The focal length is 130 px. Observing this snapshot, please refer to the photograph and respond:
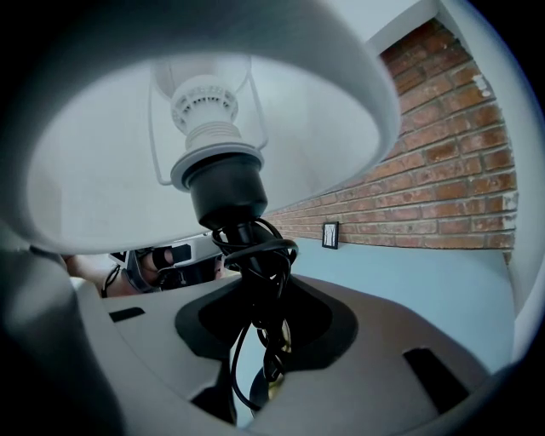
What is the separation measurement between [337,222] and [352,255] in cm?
19.5

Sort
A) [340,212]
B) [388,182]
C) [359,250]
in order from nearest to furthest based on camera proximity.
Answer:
[388,182], [359,250], [340,212]

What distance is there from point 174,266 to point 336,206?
711 millimetres

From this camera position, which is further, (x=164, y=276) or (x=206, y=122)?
(x=164, y=276)

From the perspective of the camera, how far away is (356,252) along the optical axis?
546mm

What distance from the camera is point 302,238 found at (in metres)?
1.03

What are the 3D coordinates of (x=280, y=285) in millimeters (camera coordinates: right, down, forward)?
(7, 50, 81)

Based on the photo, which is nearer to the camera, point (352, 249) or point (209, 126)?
point (209, 126)

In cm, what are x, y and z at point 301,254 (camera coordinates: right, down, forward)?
(19.7, 25.8, 78.5)

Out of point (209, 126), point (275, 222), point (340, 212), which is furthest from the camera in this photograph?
point (275, 222)

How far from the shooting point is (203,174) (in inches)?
3.00

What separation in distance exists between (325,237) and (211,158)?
779 millimetres

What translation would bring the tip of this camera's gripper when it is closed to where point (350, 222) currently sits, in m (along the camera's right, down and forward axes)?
(0.419, -0.007, 0.497)

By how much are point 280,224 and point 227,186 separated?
1305mm

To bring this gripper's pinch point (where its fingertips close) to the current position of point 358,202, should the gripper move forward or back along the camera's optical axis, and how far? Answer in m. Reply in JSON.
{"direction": "forward", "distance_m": 0.420}

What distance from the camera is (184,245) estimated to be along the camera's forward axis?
5.96 inches

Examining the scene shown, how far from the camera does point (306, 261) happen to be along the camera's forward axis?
674 mm

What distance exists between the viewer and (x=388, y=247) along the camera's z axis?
445 mm

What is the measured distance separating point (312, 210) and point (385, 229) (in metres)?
0.45

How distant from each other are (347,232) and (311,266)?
0.28 metres

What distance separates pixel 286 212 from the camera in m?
1.16

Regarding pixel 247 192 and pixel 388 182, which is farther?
pixel 388 182

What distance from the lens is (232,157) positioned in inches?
3.07

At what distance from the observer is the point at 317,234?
88.4cm

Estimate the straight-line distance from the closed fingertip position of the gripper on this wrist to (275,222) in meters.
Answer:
1.36

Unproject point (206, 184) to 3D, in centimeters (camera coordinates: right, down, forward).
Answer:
(-4.1, -1.9, 7.5)

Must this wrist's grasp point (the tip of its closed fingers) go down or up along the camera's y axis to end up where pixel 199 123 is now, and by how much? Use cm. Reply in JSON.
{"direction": "up", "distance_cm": 12.2}
